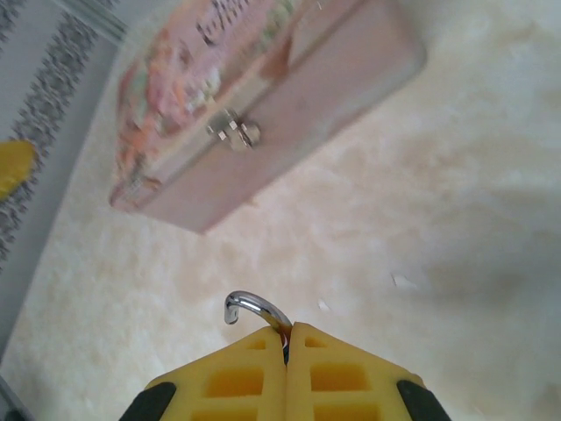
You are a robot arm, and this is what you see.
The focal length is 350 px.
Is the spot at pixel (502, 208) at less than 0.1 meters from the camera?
No.
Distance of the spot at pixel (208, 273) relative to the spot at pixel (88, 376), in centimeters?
~20.6 centimeters.
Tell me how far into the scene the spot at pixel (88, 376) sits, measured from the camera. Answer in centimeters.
~37.1 centimeters.
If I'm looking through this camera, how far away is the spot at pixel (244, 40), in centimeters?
~21.4 centimeters.
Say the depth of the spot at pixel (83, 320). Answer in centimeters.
~42.3 centimeters.
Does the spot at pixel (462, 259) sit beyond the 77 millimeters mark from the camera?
Yes.
